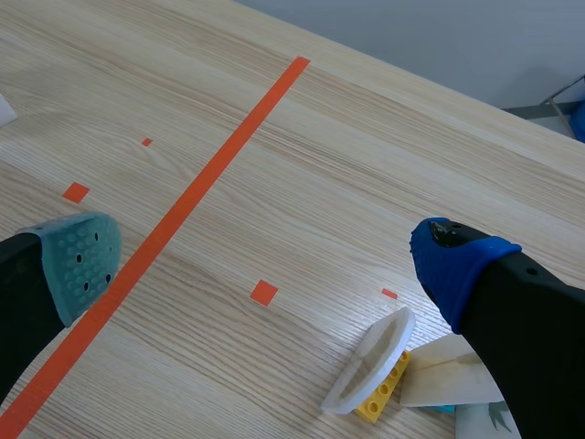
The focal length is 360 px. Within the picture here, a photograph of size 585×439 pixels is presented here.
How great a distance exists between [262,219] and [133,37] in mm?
331

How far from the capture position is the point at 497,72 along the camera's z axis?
129.4 centimetres

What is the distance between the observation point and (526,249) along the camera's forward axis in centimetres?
39.1

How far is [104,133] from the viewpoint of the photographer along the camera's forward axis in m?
0.397

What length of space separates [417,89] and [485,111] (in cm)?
10.1

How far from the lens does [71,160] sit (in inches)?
14.74

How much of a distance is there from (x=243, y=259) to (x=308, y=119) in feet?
0.665

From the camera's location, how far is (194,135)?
1.349 feet

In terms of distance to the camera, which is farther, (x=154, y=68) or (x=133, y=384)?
(x=154, y=68)

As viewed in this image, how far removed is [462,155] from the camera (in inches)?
17.71

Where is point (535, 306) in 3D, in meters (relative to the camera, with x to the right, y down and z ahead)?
(0.047, 0.018, 0.070)

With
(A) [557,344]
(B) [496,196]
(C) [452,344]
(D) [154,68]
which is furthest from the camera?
(D) [154,68]

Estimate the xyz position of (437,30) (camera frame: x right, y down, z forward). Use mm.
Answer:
(432, -582, 1098)

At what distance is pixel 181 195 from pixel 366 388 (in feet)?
0.844

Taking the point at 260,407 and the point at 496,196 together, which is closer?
the point at 260,407

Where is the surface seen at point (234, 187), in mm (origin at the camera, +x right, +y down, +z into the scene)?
(-68, -32, 383)

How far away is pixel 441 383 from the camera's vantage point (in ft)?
0.803

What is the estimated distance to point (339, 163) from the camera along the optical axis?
1.371 feet

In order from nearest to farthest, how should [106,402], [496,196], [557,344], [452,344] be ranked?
[557,344] → [452,344] → [106,402] → [496,196]

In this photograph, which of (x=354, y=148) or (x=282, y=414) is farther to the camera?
(x=354, y=148)

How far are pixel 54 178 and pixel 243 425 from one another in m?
0.301

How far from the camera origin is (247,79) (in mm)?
469

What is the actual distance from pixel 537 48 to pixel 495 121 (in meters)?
1.022
